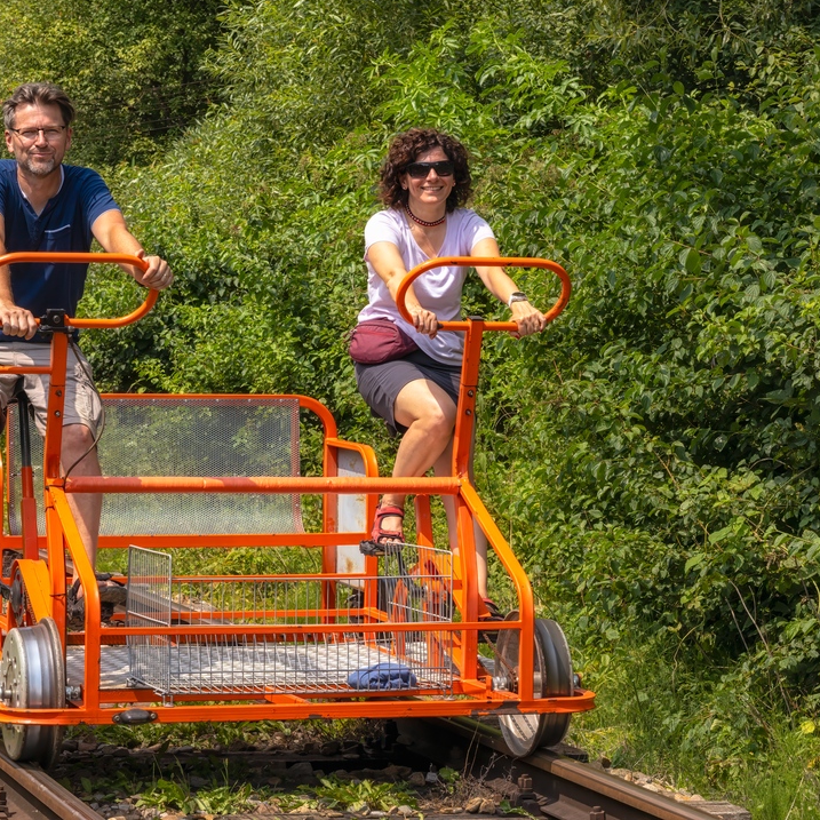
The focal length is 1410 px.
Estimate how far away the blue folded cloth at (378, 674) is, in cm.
465.6
